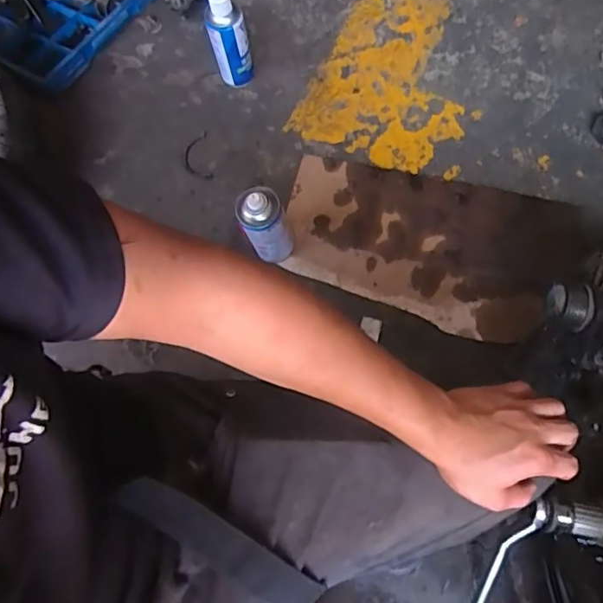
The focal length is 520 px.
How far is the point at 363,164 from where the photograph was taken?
36.15 inches

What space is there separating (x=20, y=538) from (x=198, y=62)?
938 mm

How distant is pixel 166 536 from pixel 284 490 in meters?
0.097

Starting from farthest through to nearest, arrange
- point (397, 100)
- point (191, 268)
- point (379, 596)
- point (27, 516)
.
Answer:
point (397, 100) > point (379, 596) > point (191, 268) > point (27, 516)

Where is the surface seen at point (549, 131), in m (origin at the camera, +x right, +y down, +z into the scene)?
(0.463, -0.317, 0.911)

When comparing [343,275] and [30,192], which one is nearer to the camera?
[30,192]

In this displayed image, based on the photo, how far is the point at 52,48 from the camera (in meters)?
1.032

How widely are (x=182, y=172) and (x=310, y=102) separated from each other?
10.81 inches

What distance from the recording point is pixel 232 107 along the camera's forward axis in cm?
98.3

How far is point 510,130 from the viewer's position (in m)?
0.916

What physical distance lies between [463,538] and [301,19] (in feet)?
3.116

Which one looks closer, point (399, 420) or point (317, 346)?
point (317, 346)

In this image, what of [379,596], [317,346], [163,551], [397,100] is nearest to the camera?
[317,346]

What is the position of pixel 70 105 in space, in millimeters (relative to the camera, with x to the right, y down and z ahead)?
(-468, -404, 1041)

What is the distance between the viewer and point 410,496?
0.491m

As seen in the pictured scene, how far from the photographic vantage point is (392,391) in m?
0.427

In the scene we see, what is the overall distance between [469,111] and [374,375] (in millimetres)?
715

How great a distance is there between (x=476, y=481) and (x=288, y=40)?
88.9 centimetres

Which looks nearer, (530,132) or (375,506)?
(375,506)

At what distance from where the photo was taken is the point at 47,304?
27.9cm

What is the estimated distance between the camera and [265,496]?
47.6 cm

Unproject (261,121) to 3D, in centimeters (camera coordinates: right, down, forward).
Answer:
(-7.5, -34.8, 96.4)

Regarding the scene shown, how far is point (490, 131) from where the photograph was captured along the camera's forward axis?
0.918 meters
